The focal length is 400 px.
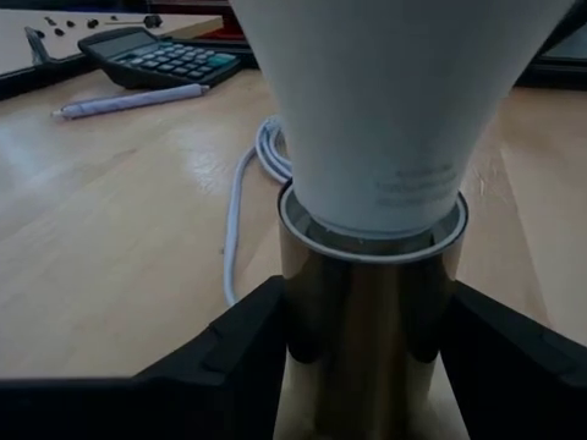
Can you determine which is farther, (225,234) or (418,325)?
(225,234)

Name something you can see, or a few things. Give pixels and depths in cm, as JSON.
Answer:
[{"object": "brushed-metal cylindrical socket post", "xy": [366, 330], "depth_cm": 7.7}]

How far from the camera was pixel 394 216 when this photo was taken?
6.8 centimetres

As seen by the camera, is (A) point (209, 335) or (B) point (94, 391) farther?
(A) point (209, 335)

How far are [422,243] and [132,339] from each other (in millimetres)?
125

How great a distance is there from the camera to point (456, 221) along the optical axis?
7.6 centimetres

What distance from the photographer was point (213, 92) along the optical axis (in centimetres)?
42.7

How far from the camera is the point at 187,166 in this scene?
0.915 ft

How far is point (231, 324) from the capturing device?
7.5 centimetres

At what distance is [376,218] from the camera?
6.9 cm

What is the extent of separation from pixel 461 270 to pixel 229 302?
0.346 feet

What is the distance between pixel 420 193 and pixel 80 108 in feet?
1.26

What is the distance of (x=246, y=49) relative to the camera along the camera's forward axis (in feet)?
1.72

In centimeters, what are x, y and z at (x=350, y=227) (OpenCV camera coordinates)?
(1.0, 0.1, 7.2)

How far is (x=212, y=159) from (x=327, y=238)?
0.23 meters

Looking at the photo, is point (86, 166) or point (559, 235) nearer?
point (559, 235)

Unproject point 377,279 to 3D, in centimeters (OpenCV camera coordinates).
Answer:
(1.5, 1.1, 7.1)

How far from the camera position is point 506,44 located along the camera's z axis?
0.157ft
